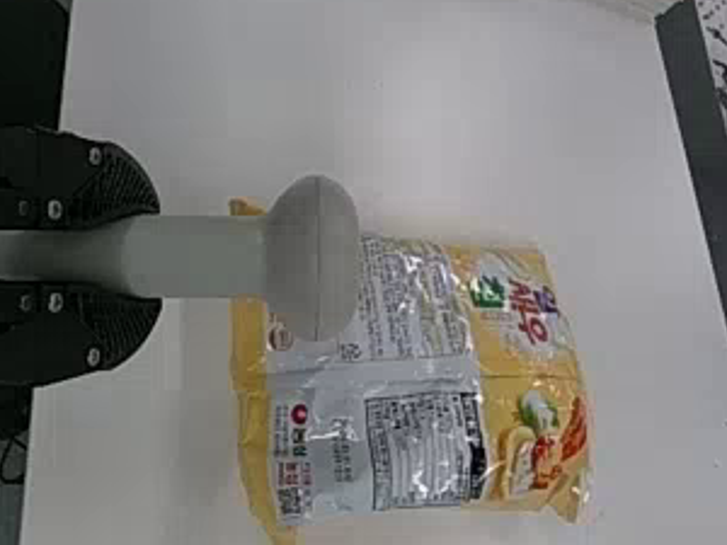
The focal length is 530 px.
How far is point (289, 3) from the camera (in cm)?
39.2
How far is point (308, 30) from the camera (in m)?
0.394
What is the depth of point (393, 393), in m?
0.274
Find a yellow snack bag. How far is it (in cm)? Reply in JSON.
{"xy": [422, 412], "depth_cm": 27.0}
